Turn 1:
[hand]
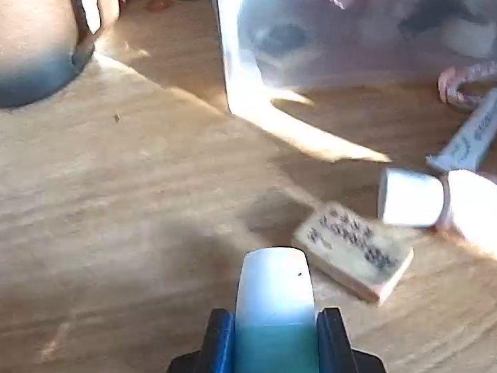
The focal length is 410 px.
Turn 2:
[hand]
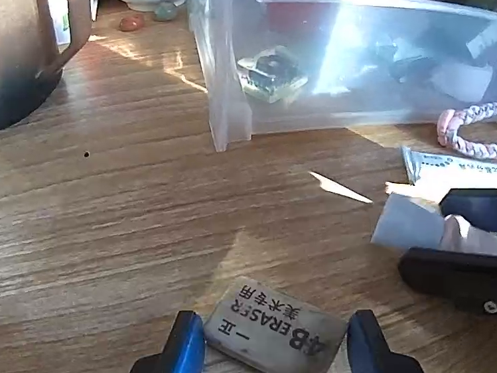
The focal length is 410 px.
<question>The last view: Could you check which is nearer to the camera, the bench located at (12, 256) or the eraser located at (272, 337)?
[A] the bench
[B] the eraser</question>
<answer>B</answer>
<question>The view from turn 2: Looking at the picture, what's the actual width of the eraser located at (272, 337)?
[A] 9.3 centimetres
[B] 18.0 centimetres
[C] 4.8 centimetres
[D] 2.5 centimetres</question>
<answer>D</answer>
